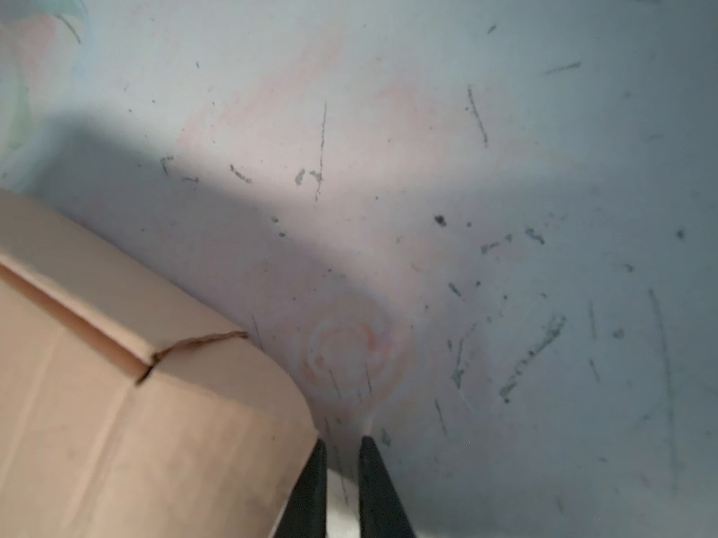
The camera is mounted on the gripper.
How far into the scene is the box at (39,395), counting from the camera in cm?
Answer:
6.3
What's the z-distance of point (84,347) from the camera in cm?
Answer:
6.2
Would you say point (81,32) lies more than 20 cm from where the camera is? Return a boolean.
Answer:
false
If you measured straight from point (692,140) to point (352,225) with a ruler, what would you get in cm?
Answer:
9.4
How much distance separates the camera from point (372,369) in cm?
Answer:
9.7
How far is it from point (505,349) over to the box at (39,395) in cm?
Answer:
12.0
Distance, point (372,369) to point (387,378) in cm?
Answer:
0.5
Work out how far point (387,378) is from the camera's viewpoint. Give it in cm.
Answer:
9.6
